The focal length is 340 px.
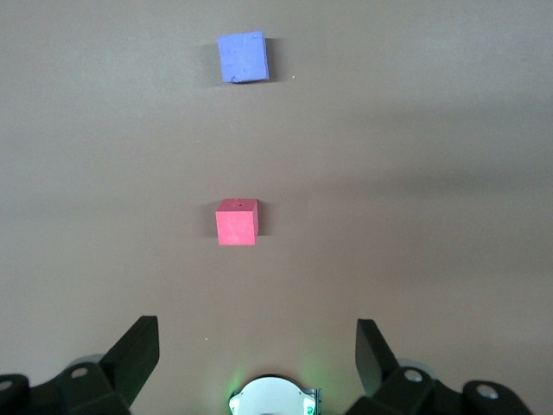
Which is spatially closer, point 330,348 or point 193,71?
point 193,71

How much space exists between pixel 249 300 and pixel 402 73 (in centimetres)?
47.9

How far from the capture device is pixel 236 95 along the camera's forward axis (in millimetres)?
526

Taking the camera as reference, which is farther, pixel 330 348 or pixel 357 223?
pixel 330 348

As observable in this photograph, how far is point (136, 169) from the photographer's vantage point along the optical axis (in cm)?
57.3

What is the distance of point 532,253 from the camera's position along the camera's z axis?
0.599 m

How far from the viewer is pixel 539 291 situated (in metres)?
0.625

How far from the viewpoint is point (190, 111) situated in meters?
0.536

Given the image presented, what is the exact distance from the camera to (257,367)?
2.347 feet

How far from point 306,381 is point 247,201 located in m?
0.430

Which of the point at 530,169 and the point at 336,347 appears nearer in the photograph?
the point at 530,169

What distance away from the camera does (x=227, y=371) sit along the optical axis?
723 mm

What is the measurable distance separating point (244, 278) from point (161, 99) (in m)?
0.348

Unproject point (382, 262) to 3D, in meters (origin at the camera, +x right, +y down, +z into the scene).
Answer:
(0.190, 0.094, 0.616)

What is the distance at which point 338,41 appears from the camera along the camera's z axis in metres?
0.493

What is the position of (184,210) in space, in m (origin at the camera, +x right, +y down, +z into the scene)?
(-0.169, -0.001, 0.596)

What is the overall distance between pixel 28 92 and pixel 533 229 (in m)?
0.880
